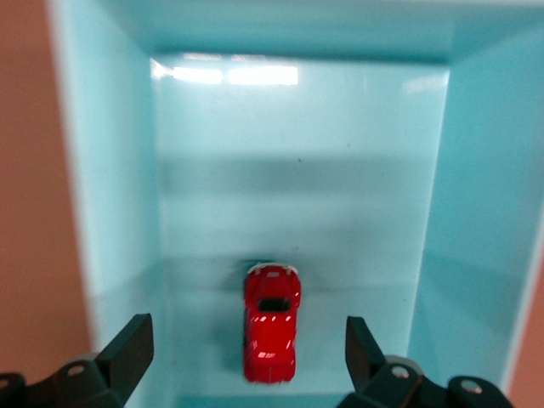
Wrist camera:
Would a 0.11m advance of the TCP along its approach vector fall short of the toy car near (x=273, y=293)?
no

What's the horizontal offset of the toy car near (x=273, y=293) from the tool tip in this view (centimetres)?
Something like 1cm right.

